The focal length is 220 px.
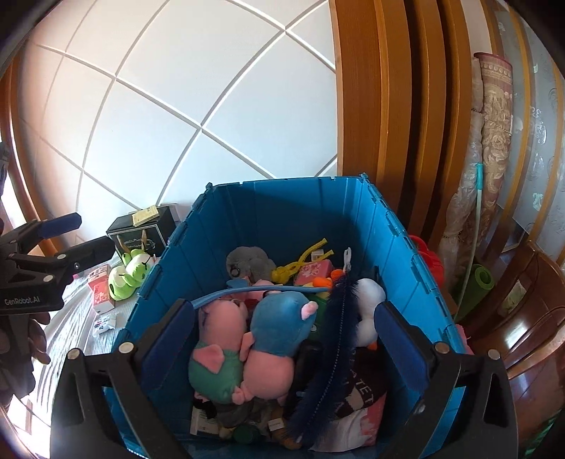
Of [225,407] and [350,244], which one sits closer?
[225,407]

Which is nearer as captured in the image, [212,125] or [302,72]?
[302,72]

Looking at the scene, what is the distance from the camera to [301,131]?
0.65 metres

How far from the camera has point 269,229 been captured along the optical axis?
0.60 metres

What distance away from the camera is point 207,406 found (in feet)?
0.88

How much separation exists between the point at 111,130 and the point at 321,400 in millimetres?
974

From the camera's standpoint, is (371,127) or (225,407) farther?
(371,127)

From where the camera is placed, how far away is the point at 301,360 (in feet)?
0.88

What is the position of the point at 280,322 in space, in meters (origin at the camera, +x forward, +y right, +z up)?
(0.288, -0.003, -0.117)

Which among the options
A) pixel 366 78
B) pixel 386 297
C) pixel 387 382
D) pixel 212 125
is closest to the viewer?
pixel 387 382

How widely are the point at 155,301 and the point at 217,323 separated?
99mm

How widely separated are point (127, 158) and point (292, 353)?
0.83m

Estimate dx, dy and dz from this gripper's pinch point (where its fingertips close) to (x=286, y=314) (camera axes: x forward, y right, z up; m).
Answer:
(0.162, 0.005, -0.068)

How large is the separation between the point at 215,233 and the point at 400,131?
578mm

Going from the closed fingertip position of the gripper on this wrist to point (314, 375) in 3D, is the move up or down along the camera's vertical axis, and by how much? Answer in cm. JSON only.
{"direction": "down", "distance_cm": 15.0}

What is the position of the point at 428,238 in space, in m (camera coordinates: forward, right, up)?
(0.769, 0.617, 0.002)

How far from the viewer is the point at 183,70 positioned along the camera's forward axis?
1.565ft

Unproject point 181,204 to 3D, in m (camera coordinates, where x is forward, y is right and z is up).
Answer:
(0.770, -0.387, 0.132)

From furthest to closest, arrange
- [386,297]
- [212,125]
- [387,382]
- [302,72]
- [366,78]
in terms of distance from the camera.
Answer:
1. [212,125]
2. [302,72]
3. [366,78]
4. [386,297]
5. [387,382]

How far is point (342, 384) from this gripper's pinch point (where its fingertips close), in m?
0.20

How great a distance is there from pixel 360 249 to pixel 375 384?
0.32 m

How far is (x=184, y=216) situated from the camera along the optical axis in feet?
2.62

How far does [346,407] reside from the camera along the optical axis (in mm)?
217

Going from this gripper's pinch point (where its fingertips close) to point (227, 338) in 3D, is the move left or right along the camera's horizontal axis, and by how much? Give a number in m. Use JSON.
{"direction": "left", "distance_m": 0.083}

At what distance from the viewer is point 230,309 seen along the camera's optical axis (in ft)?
1.04

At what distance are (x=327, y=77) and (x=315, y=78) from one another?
0.04 meters

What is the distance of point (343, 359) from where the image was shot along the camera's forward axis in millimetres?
258
